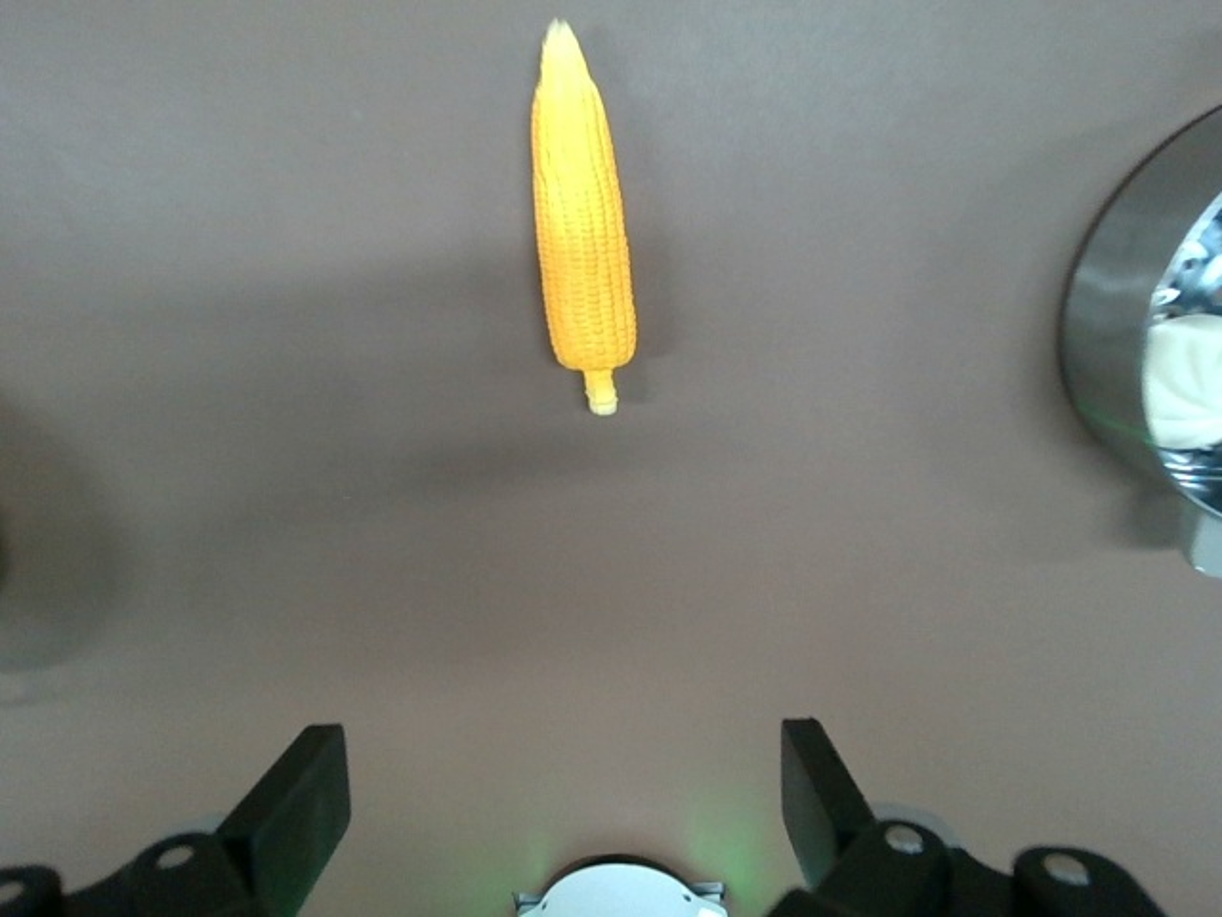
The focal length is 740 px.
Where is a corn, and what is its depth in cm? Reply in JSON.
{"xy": [581, 211], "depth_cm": 39.4}
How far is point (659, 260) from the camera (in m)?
0.439
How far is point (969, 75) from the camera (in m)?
0.395
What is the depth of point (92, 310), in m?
0.459
